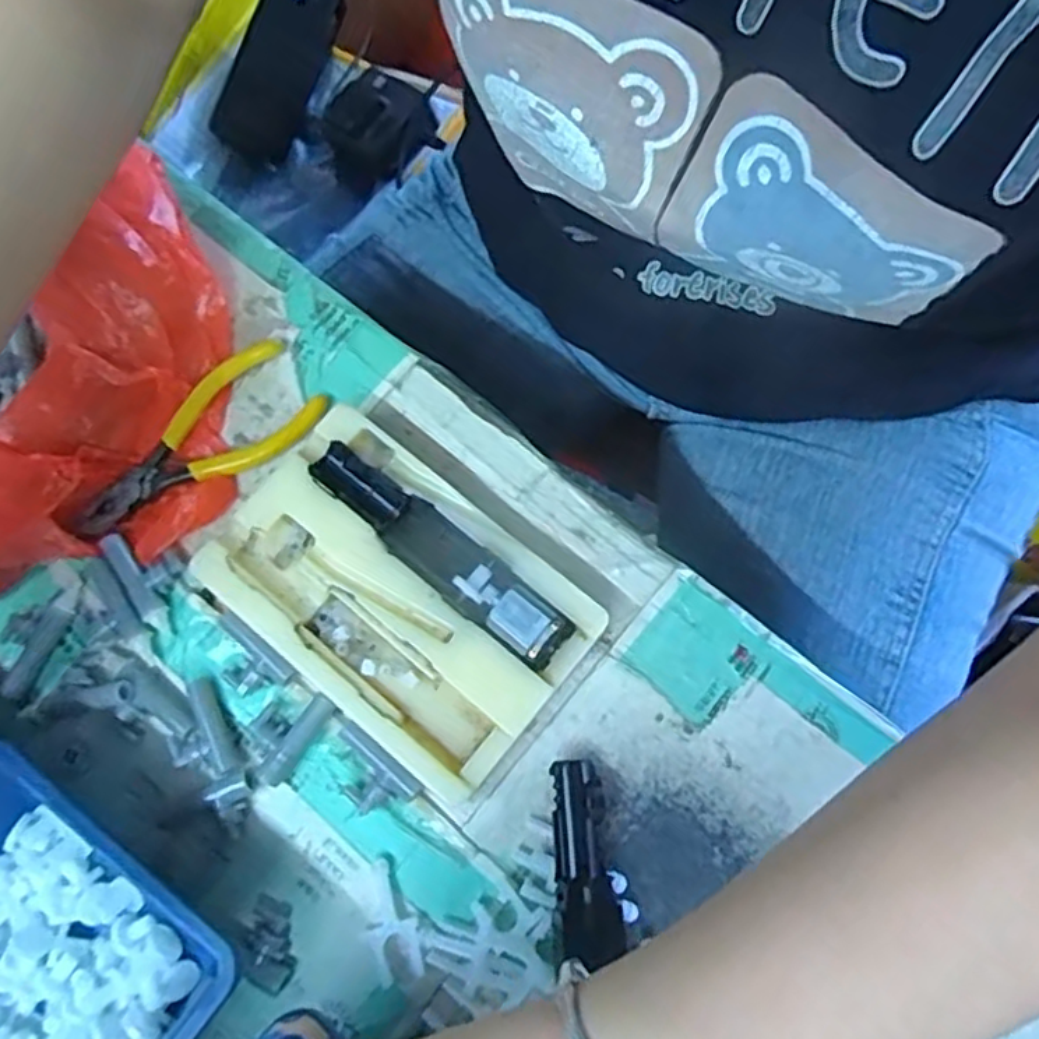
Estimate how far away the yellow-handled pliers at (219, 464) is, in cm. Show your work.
Edges: (71, 522), (283, 351)
Physical size across the view ≈ 11.4 cm
Size in pixels = √((283 - 71)² + (522 - 351)²) = 272 px
Focal length ≈ 810 px
Distance from the camera = focal length · physical size / size in pixels = 810 · 11.4 / 272 = 33.9 cm
